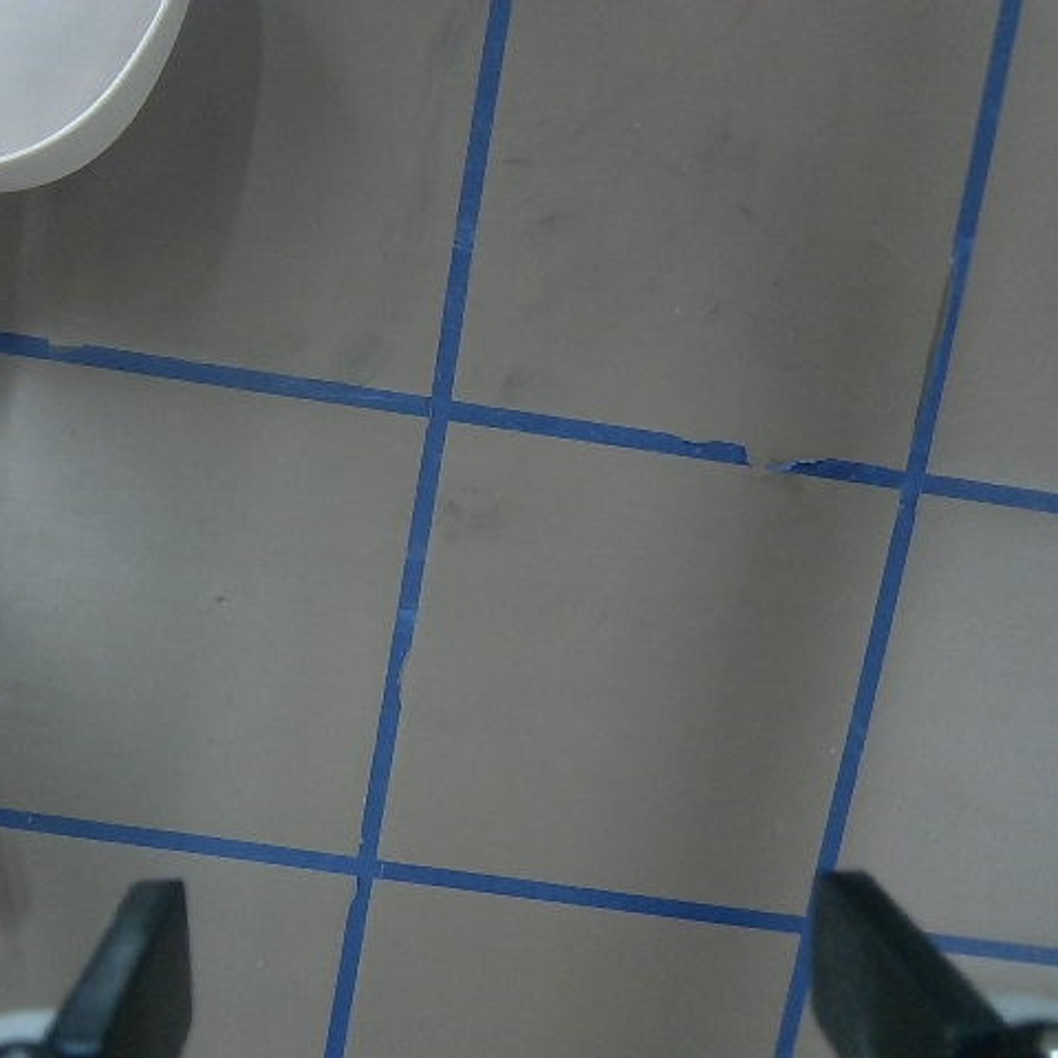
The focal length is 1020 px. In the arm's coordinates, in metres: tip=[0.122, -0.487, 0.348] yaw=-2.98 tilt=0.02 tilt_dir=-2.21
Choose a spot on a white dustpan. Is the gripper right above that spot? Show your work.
White dustpan: at (20, 89)
Where the gripper would land: (437, 590)
Gap right in the picture: about -0.190 m
Gap up in the picture: about 0.239 m
Picture right, in the arm's axes = (cos(yaw), sin(yaw)) = (cos(-2.98), sin(-2.98)) = (-0.987, -0.161)
Picture up, in the arm's axes = (-sin(yaw), cos(yaw)) = (0.161, -0.987)
Move = gap right * picture right + gap up * picture up = -0.190 * (-0.987, -0.161) + 0.239 * (0.161, -0.987) = (0.226, -0.205) m
Goal = tip + move = (0.122, -0.487) + (0.226, -0.205) = (0.348, -0.692) m
Length of the move = sqrt(0.226^2 + (-0.205)^2) = 0.305 m
Lined up (within 0.02 m)? 0.305 >= 0.02, so no
